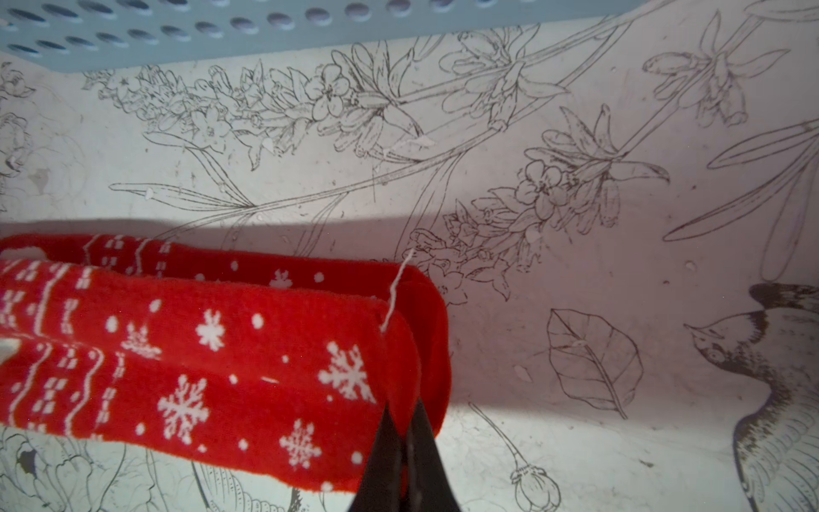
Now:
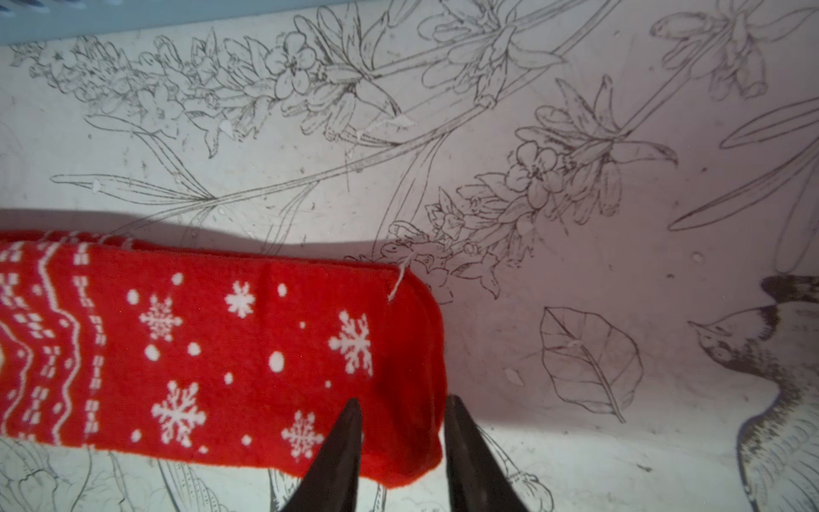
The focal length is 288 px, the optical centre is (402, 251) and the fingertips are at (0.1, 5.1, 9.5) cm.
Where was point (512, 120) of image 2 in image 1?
[522, 142]
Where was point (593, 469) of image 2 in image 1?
[597, 463]
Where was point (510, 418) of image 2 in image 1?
[519, 413]
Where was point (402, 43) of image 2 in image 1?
[425, 75]
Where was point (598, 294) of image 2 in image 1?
[600, 298]
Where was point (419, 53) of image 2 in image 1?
[440, 83]
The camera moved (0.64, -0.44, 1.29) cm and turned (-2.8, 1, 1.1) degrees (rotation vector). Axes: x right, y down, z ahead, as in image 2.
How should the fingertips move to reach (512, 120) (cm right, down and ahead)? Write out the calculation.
Match in image 1: (522, 142)
Lens distortion: small
Without the rotation = (522, 142) rotated by (2.8, -1, -1.1) degrees = (516, 124)
Shift in x = 516 - 512 = 4 px, too small to triangulate
Depth by eye ≈ 10.5 cm
Right of the camera ≈ 4.0 cm
Down from the camera ≈ -4.4 cm
Offset = (right, down, depth) - fingertips = (4.0, -4.4, 10.5) - (0.1, 5.1, 9.5) = (3.9, -9.5, 1.0) cm
Would closing now pinch that exact spot? no
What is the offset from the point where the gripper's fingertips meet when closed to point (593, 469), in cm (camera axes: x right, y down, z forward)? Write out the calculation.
Match in image 1: (597, 463)
Lens distortion: small
Without the rotation = (597, 463) rotated by (2.8, -1, -1.1) degrees = (587, 436)
Shift in y = 436 - 469 = -33 px
Pixels from centre = 436 - 251 = 185 px
Depth = (focal length · move down - pixels from centre · move ahead) / shift = (288 · (-0.44) - 185 · 1.29) / (-33) = (-126.72 - 238.65) / (-33) = -365.37 / (-33) = 11.1 cm
Right of the camera ≈ 7.4 cm
Down from the camera ≈ 7.8 cm
Offset = (right, down, depth) - fingertips = (7.4, 7.8, 11.1) - (0.1, 5.1, 9.5) = (7.3, 2.7, 1.6) cm
Would closing now pinch that exact spot? no
